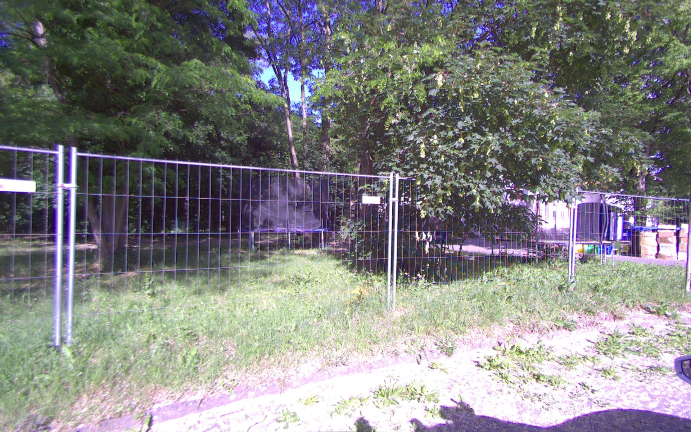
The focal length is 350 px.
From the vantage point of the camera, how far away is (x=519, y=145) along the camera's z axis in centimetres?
491

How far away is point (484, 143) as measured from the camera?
14.6 ft

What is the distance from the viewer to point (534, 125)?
4.38 m

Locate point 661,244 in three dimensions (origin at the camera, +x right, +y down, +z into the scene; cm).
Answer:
(1421, 113, 1608)

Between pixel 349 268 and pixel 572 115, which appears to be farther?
pixel 349 268

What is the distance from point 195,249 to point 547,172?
12.0 meters

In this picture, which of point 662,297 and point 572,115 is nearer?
point 572,115

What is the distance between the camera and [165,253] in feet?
36.7

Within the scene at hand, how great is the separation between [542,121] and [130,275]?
7.84 m

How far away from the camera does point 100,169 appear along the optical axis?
8.70 metres

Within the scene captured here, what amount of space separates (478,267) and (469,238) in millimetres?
18580

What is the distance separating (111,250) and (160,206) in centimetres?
1559

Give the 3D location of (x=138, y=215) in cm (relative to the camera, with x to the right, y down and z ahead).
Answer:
(-1332, -19, 2245)

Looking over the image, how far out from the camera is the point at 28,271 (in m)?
7.34

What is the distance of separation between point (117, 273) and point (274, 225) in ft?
19.5

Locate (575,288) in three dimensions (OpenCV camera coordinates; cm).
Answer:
(375, 111, 585)

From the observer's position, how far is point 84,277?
7.25 metres

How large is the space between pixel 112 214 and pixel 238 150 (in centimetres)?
1628

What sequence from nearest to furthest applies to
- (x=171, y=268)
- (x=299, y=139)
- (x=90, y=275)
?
(x=90, y=275)
(x=171, y=268)
(x=299, y=139)

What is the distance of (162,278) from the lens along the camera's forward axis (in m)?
7.11

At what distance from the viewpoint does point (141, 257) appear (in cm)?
909

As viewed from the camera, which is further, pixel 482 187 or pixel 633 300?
pixel 633 300

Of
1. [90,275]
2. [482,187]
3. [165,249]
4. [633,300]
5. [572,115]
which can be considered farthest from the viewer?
[165,249]
